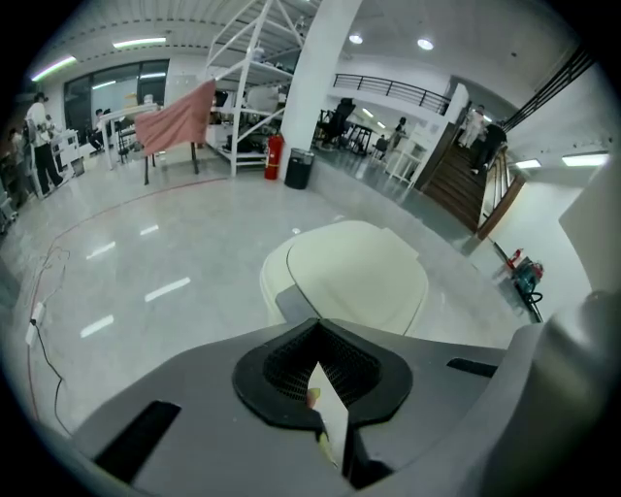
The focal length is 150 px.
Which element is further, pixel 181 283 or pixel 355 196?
pixel 355 196

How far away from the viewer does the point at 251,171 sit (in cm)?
134.7

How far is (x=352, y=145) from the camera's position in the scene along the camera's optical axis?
12.448 feet

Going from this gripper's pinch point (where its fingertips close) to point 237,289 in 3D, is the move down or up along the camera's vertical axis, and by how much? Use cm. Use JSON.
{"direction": "down", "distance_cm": 11.0}

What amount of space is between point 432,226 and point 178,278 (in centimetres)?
145.2

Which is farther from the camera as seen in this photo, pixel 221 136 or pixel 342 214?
pixel 221 136

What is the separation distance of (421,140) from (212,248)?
237.3 centimetres

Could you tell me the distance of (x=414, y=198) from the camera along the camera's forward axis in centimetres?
134.4

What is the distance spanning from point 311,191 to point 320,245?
1285 millimetres

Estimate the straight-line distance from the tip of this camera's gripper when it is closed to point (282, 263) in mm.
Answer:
65

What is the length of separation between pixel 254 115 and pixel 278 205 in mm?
1928

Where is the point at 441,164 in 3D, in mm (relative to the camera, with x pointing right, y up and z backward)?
(2350, 1529, -1982)

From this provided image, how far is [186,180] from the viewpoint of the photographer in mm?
955

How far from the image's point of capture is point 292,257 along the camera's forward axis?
15.2cm

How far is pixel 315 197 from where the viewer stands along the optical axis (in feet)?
4.179

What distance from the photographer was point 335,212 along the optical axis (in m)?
1.163

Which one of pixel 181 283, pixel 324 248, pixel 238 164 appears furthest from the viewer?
pixel 238 164

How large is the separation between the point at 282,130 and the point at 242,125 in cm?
116.6

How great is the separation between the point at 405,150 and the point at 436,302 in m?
1.875

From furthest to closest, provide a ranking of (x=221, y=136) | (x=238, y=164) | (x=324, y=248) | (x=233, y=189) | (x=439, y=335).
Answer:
(x=221, y=136) > (x=238, y=164) > (x=233, y=189) > (x=439, y=335) > (x=324, y=248)

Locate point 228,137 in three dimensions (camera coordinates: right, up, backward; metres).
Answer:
(-0.833, 1.075, -1.115)

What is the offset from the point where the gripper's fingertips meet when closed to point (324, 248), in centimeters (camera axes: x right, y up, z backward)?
(0.5, 5.1, -5.8)

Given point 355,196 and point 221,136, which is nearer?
point 355,196

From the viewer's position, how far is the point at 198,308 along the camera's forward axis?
1.353ft

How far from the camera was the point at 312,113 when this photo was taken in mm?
1035

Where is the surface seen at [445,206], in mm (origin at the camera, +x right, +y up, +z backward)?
(2147, 665, -1861)

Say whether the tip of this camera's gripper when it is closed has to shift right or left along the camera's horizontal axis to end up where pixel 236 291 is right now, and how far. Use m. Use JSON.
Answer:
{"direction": "left", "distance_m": 0.301}
